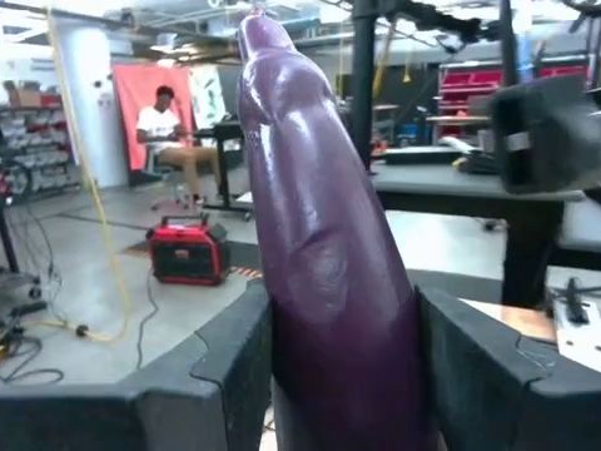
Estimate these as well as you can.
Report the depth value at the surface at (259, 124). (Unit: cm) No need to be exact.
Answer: 10 centimeters
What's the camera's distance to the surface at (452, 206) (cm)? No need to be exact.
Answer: 78 centimeters
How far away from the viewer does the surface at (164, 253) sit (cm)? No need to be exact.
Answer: 272 centimeters
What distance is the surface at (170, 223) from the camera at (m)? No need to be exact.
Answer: 2.76 meters
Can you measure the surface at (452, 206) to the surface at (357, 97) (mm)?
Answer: 302 millimeters
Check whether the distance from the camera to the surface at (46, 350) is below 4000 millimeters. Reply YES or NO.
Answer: YES
